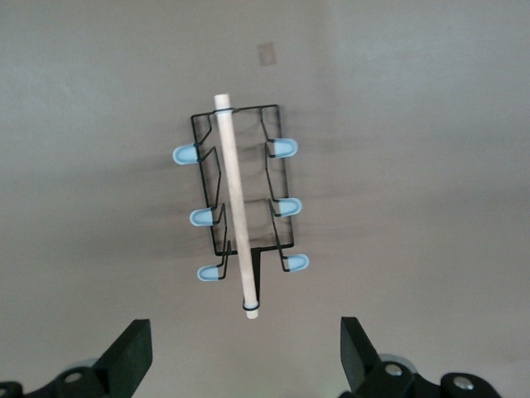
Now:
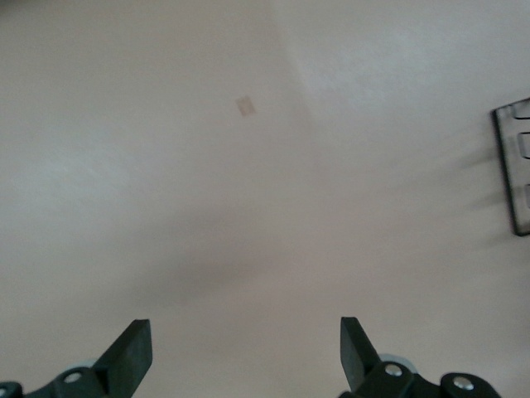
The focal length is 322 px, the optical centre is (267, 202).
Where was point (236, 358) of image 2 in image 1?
[196, 328]
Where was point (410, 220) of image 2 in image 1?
[410, 220]
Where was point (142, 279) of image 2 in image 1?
[107, 227]
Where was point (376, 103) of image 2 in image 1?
[409, 86]
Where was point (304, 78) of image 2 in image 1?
[340, 38]
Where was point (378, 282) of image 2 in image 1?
[362, 276]
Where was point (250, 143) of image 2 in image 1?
[262, 99]
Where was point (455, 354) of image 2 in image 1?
[416, 358]
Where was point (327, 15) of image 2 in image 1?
out of view
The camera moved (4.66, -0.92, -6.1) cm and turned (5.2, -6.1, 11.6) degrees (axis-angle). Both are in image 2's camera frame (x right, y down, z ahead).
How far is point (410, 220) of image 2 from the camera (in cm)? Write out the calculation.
In image 1: (410, 220)
Lens distortion: small
Corrected for the turn = (410, 220) rotated by (-5.2, 6.1, -11.6) degrees = (458, 217)
Shift in x = 458 - 410 = 48 px
Pixels from centre = 458 - 267 = 191 px
Depth = (focal length * move right - pixels from centre * move ahead) / shift = (322 * 4.66 - 191 * (-6.1)) / 48 = (1500.52 - (-1165.1)) / 48 = 2665.62 / 48 = 55.5 cm
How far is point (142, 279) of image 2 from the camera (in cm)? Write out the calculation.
In image 1: (107, 227)
Lens distortion: small
Corrected for the turn = (107, 227) rotated by (-5.2, 6.1, -11.6) degrees = (156, 282)
Shift in x = 156 - 142 = 14 px
Pixels from centre = 156 - 267 = -111 px
Depth = (focal length * move right - pixels from centre * move ahead) / shift = (322 * 4.66 - (-111) * (-6.1)) / 14 = (1500.52 - 677.1) / 14 = 823.42 / 14 = 58.8 cm
